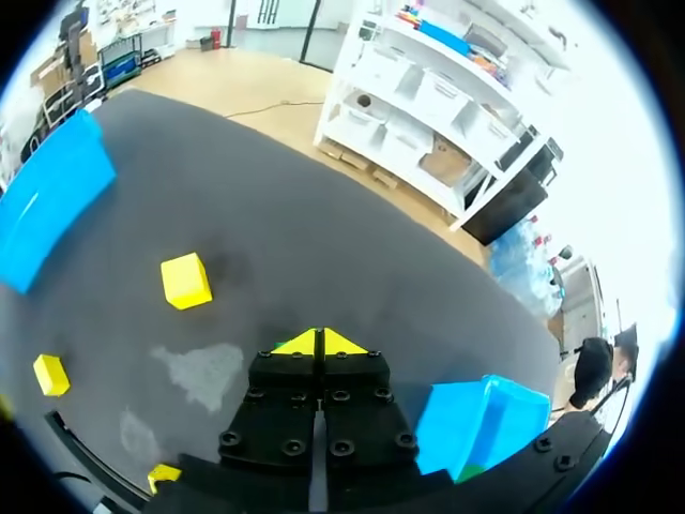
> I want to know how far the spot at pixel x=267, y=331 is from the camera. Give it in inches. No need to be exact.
About 6 inches.
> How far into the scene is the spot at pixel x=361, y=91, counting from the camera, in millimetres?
The spot at pixel x=361, y=91 sits about 1089 millimetres away.
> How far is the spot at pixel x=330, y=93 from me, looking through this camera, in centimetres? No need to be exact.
Maybe 111 centimetres.
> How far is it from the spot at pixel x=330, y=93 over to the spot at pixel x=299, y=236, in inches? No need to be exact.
I'd say 50 inches.
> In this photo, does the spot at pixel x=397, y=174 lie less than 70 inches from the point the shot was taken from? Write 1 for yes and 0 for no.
1
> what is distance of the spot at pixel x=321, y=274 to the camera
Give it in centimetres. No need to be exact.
Estimated at 20 centimetres.
